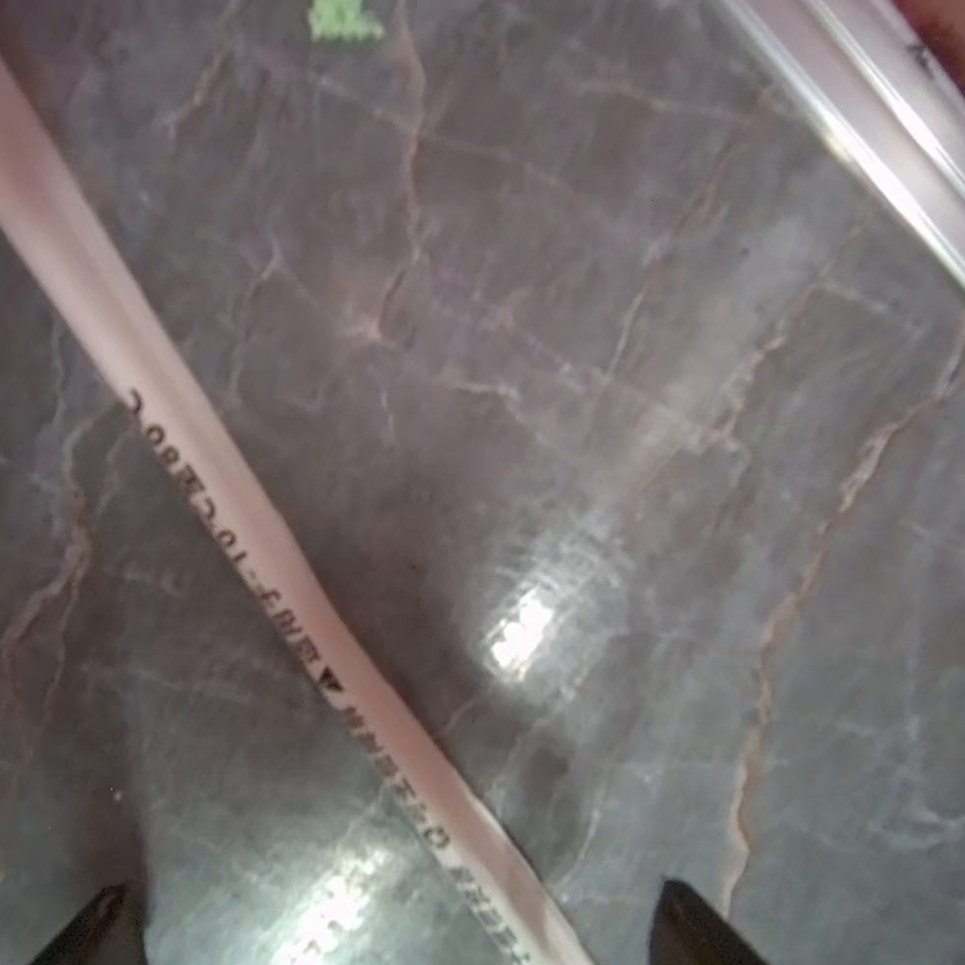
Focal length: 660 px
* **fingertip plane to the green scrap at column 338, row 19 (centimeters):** 4
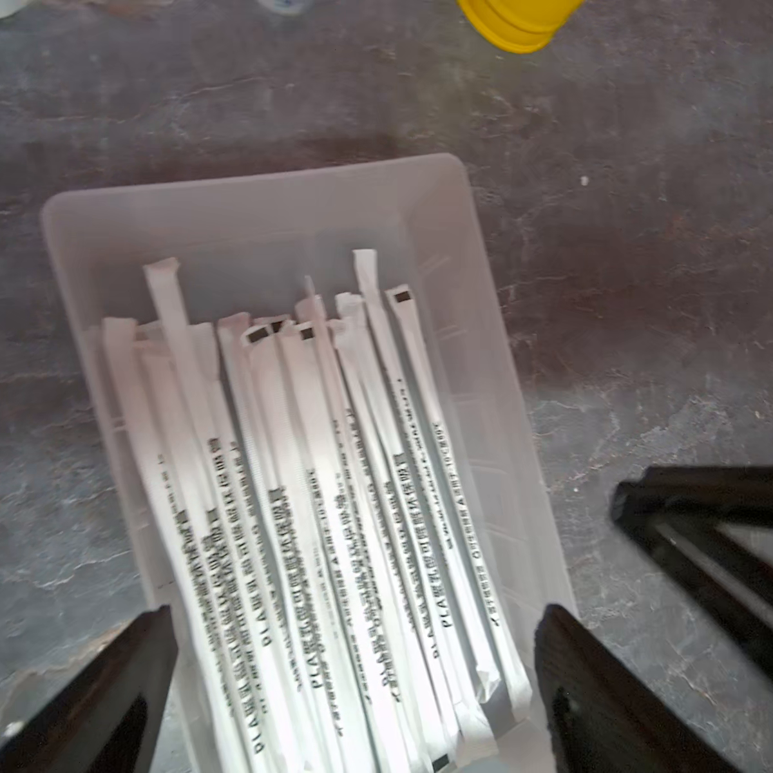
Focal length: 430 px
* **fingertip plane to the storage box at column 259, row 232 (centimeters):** 16
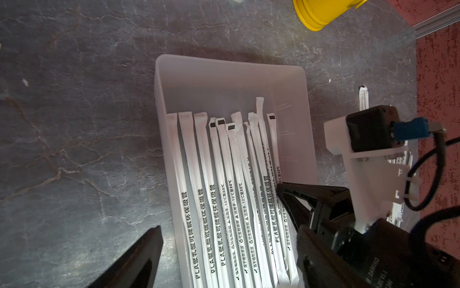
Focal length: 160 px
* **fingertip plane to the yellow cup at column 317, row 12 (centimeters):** 27
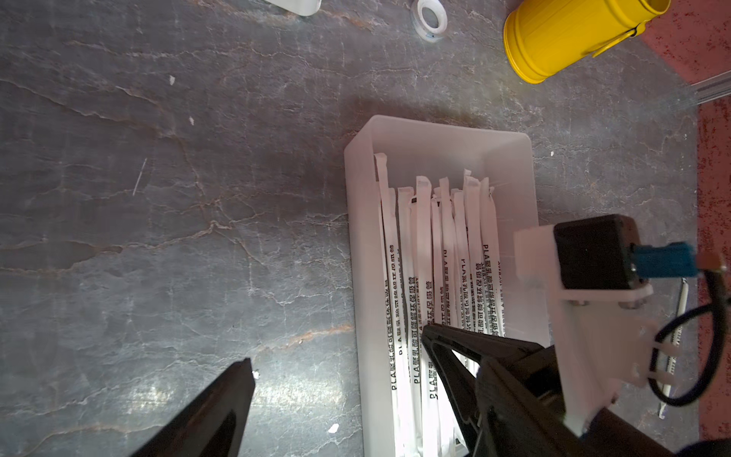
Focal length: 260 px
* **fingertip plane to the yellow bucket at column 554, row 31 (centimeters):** 28
